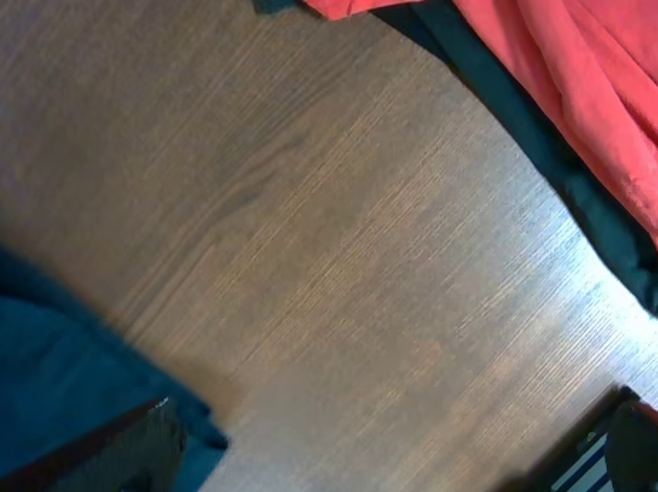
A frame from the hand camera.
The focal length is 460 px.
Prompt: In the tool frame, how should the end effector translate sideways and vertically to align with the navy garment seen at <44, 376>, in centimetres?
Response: Left 26.5 centimetres, down 15.6 centimetres.

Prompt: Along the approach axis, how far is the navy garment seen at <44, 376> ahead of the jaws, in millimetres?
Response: Roughly 203 millimetres.

